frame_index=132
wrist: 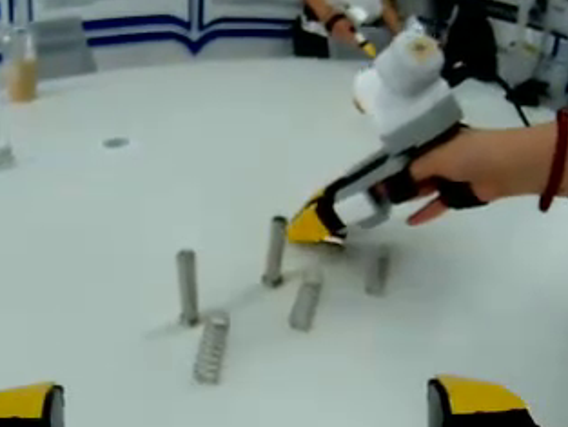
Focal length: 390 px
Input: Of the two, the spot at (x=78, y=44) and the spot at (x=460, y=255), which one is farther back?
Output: The spot at (x=78, y=44).
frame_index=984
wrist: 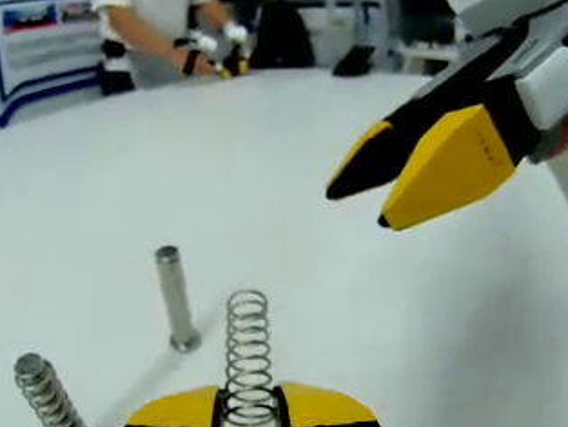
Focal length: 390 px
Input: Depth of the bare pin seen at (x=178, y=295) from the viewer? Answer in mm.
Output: 177 millimeters.
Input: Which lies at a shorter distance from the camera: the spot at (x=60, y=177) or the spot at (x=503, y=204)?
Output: The spot at (x=503, y=204).
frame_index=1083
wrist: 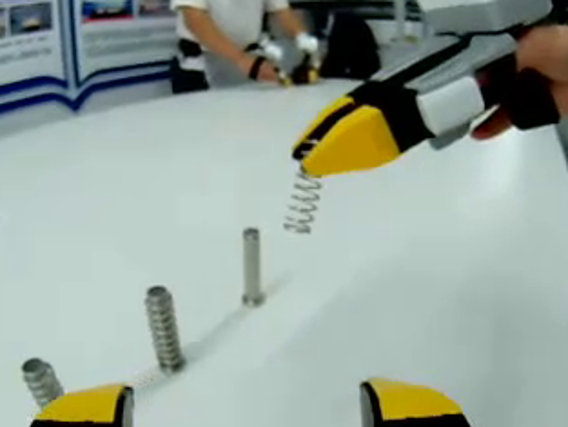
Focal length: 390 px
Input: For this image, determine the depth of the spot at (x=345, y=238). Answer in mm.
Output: 367 millimeters.
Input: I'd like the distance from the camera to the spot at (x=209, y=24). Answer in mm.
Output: 1271 millimeters.
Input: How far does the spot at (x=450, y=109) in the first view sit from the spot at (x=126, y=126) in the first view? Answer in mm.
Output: 501 millimeters.
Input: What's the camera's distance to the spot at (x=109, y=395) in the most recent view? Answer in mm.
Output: 89 millimeters.
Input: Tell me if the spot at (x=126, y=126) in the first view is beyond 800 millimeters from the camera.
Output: No.
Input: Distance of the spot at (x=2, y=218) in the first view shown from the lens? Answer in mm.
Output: 324 millimeters.
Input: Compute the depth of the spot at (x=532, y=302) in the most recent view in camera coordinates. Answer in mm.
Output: 268 millimeters.
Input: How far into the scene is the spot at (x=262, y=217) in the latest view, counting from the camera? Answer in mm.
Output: 409 millimeters.
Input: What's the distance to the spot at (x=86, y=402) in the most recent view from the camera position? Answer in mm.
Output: 84 millimeters.
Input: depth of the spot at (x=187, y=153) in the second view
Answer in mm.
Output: 507 millimeters.
